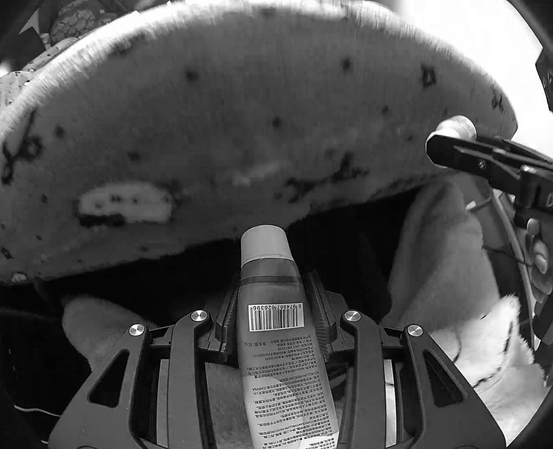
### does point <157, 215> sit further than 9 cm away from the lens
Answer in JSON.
{"value": true}

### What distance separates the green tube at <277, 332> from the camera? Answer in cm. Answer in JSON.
{"value_cm": 8.1}

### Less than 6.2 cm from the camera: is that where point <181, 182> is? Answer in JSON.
{"value": false}

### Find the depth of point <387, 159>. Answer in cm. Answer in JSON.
{"value_cm": 20.6}

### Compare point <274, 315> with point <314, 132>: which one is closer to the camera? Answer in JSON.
{"value": "point <274, 315>"}

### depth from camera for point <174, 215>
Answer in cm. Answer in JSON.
{"value_cm": 17.3}

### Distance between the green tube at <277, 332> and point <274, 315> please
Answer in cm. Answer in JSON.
{"value_cm": 0.8}

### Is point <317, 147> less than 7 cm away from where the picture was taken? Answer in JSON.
{"value": false}

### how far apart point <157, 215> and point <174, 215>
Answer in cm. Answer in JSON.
{"value_cm": 1.6}

